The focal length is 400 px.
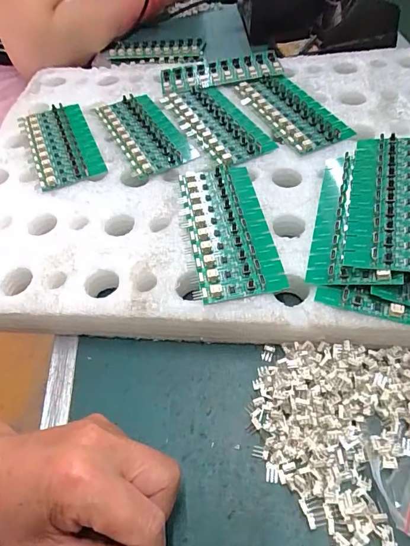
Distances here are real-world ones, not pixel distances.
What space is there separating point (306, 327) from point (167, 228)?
5.34 inches

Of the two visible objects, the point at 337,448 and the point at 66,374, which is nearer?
the point at 337,448

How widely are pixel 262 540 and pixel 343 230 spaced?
0.207 meters

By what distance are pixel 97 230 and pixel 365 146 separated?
0.237m

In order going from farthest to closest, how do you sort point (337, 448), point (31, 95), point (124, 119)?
point (31, 95)
point (124, 119)
point (337, 448)

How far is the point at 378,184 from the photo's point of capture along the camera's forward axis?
0.302 m

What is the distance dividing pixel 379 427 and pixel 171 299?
0.517ft

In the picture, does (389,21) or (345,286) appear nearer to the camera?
(345,286)

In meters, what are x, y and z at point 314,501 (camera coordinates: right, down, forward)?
(0.063, 0.131, 0.231)

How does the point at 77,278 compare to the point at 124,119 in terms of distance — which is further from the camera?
the point at 124,119

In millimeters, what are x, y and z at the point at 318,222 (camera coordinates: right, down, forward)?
(90, -40, 319)

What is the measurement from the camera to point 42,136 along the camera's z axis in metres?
0.418

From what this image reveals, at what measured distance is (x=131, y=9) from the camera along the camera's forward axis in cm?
64.9

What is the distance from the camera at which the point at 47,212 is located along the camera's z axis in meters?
0.357

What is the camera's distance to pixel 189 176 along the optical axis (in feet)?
1.187

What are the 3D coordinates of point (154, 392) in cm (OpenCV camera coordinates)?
(-3.5, 8.5, 28.6)

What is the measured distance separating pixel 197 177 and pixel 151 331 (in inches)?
5.85

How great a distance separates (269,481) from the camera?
243 millimetres

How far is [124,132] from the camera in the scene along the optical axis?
0.408 m

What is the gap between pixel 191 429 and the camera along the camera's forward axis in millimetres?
266

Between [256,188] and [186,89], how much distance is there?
0.596 feet

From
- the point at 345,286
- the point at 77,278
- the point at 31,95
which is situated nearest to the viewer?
the point at 345,286

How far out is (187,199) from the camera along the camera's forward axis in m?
0.343
